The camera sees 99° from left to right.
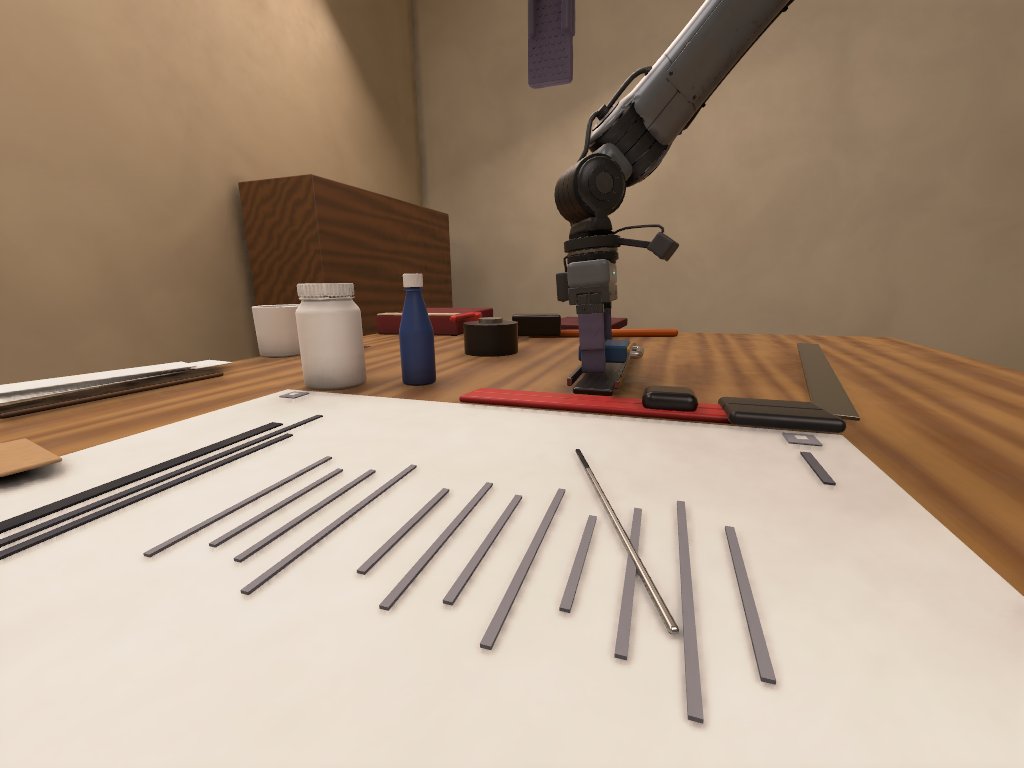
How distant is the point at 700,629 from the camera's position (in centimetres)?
15.7

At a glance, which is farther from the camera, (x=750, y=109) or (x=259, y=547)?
(x=750, y=109)

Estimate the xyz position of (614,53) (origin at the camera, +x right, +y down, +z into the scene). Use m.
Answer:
(0.478, -1.542, 2.045)

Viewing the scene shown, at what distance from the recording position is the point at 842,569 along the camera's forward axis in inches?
7.38

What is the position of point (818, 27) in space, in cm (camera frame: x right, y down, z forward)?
(125.4, -145.9, 179.4)

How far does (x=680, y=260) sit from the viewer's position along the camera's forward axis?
7.054 ft

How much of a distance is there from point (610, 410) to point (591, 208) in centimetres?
25.0

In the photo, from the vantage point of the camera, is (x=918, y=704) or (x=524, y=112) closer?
(x=918, y=704)

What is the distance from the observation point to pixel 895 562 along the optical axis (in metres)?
0.192

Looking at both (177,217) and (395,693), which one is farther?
(177,217)

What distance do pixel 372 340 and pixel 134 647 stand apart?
89.8 centimetres

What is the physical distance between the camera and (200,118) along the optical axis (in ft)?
4.298

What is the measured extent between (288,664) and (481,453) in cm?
18.7

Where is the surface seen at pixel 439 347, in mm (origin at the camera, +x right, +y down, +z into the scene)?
(-147, -74, 887)

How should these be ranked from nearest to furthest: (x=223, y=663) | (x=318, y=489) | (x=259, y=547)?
(x=223, y=663) → (x=259, y=547) → (x=318, y=489)

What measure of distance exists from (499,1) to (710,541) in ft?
9.056

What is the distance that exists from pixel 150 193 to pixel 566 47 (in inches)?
55.41

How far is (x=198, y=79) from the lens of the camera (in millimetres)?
1298

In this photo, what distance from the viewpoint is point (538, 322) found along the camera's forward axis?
3.212 feet

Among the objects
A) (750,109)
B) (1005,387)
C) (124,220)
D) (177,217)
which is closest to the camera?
(1005,387)

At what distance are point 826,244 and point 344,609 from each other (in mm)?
2408

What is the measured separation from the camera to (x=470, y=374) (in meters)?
0.627

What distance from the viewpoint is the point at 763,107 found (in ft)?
6.268
